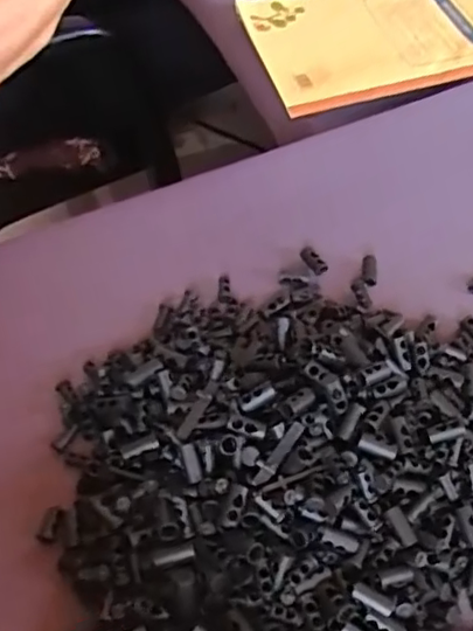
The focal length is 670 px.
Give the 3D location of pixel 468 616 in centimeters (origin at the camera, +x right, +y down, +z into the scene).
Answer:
(10.6, 13.8, 29.1)

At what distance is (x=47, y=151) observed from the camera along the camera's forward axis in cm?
74.6

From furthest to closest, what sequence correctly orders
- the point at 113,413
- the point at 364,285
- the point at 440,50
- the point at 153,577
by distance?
the point at 440,50
the point at 364,285
the point at 113,413
the point at 153,577

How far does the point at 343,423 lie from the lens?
313 mm

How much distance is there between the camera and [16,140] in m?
0.74

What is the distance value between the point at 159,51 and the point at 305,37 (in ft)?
0.59

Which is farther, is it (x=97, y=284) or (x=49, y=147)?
(x=49, y=147)

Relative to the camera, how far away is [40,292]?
430 mm

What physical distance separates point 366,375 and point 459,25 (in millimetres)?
383

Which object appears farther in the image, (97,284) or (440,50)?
(440,50)

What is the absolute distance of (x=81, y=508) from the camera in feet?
1.05

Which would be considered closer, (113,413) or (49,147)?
(113,413)

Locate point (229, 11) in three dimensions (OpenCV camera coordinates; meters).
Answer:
(-0.004, -0.257, 0.587)

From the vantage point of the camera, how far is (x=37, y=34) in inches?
22.83

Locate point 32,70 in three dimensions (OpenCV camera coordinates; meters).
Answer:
(-0.185, -0.223, 0.648)

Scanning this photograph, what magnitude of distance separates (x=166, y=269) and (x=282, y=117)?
0.17m

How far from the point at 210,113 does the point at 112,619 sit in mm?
588

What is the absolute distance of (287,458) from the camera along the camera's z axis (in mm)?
300

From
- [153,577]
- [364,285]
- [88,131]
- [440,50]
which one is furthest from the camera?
[88,131]

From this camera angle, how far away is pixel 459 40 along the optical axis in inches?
21.39

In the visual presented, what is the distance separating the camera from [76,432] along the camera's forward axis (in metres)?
0.35

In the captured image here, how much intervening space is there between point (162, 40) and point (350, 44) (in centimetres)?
22.0

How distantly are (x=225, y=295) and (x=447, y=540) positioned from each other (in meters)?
0.18
